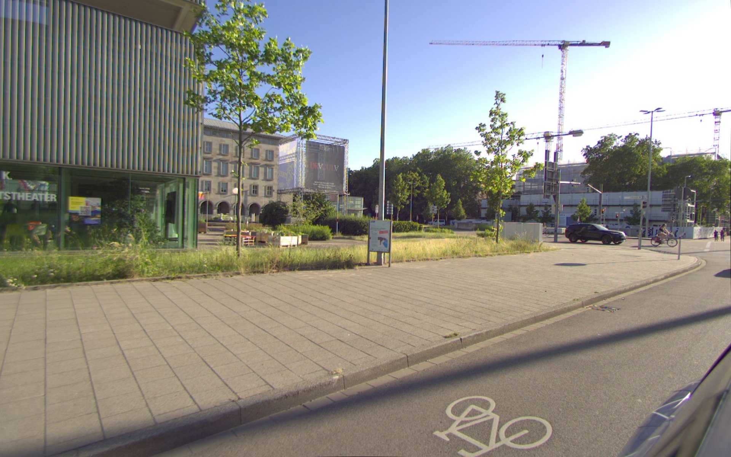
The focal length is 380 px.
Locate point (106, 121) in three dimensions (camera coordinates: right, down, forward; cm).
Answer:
(-818, -317, 1218)

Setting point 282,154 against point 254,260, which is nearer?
point 254,260

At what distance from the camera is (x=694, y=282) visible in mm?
10308

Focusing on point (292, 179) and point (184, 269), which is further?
point (292, 179)

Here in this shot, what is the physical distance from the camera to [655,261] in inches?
571

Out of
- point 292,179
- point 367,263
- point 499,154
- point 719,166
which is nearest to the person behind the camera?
point 367,263

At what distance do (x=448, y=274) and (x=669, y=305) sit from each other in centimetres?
431

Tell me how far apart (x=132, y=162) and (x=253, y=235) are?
867 cm

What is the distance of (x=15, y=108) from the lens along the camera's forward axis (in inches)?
429

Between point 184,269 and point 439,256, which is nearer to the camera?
point 184,269

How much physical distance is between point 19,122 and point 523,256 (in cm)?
1689

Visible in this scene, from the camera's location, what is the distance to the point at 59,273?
687cm

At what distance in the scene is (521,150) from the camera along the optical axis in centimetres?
1825

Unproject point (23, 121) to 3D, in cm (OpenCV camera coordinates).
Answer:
(-979, -287, 1098)

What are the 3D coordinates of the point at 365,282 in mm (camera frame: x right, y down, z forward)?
(107, 1172, 7890)

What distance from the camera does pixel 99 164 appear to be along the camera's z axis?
39.6ft

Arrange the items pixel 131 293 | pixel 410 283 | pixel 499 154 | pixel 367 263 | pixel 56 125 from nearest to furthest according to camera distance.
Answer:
pixel 131 293, pixel 410 283, pixel 367 263, pixel 56 125, pixel 499 154

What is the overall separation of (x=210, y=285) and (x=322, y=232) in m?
17.7

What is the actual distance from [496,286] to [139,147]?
12.0 metres

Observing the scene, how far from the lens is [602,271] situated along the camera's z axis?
11.2m

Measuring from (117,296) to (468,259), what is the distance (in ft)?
32.6

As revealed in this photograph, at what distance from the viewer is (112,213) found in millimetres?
12372

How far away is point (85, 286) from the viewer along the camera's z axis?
21.0 feet
